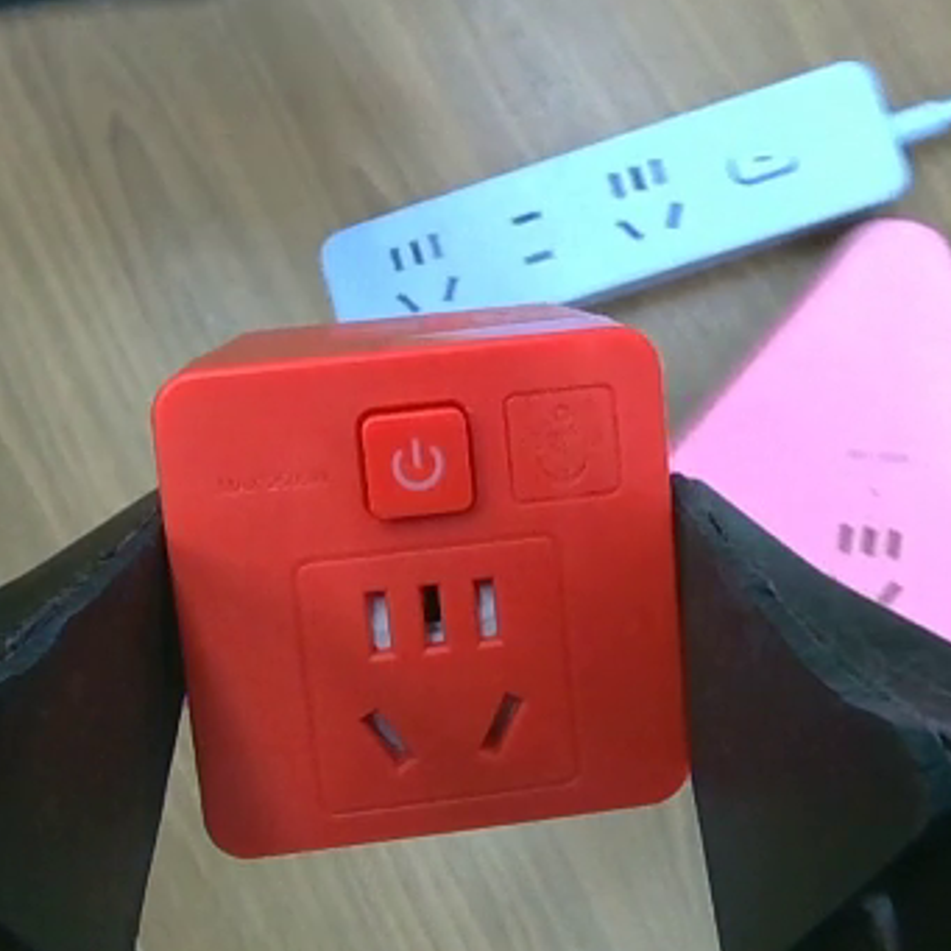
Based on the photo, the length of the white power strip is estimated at 17 cm.
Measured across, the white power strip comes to 5 cm.
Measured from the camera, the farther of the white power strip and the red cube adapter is the white power strip.
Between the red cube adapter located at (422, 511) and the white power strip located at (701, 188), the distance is 22 cm.
